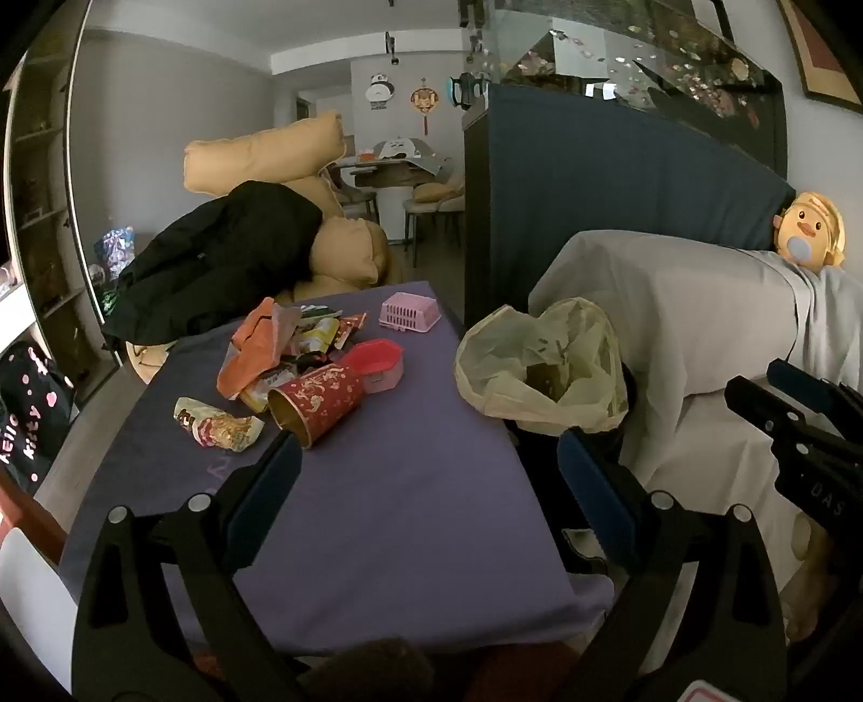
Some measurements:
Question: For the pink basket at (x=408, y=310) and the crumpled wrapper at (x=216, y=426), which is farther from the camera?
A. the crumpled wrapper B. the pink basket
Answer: B

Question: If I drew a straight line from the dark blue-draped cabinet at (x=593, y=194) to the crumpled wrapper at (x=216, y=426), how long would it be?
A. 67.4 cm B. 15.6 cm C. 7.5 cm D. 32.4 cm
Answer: A

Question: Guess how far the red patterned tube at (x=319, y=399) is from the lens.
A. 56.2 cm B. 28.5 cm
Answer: B

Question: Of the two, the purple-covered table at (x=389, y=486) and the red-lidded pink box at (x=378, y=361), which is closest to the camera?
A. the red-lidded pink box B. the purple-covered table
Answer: B

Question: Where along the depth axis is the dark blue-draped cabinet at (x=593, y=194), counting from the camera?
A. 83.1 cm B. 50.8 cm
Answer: B

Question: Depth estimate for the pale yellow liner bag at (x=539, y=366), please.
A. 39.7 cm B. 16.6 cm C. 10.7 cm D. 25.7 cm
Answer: A

